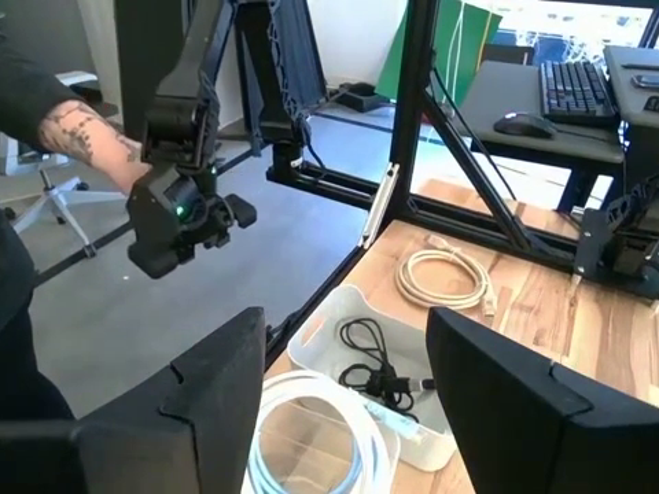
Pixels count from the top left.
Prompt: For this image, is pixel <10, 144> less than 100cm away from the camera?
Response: no

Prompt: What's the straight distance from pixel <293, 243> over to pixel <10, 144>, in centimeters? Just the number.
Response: 122.6

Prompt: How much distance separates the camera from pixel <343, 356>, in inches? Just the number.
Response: 22.2

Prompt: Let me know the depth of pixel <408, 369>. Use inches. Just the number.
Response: 21.8

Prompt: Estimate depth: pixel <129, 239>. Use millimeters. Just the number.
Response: 2137

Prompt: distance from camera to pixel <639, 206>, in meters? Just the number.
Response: 0.619

